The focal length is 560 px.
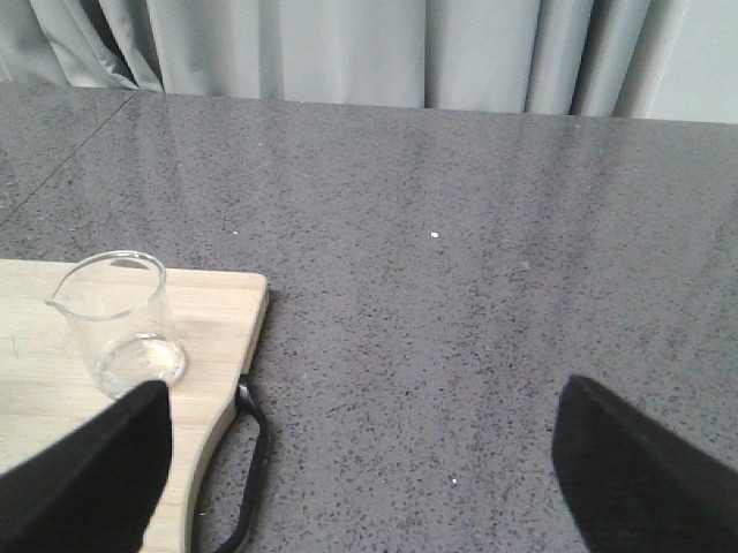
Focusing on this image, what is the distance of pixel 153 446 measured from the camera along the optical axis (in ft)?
0.340

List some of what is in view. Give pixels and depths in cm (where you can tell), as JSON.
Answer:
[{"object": "dark counter", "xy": [461, 230], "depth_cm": 44.0}, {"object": "beaker", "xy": [119, 324]}]

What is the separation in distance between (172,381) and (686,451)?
0.258 m

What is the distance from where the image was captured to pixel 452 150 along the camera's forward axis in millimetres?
548

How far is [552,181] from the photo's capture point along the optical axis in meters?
0.506

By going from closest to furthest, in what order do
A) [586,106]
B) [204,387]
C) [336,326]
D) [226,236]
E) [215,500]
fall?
[215,500]
[204,387]
[336,326]
[226,236]
[586,106]

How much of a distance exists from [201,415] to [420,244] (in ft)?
0.684

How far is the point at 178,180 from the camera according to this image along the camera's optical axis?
487 millimetres

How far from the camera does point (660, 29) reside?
579 mm

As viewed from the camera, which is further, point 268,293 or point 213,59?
point 213,59

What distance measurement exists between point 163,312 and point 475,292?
0.662 ft

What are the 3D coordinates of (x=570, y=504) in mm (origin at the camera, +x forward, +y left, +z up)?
(111, -38, -47)

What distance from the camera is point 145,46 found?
1.995ft

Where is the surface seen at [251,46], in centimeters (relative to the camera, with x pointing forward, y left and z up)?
(61.3, 13.1, 23.5)

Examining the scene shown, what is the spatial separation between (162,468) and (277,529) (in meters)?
0.163

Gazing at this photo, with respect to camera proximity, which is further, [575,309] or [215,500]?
[575,309]

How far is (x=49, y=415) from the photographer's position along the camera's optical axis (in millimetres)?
275

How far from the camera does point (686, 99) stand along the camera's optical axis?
2.003 feet
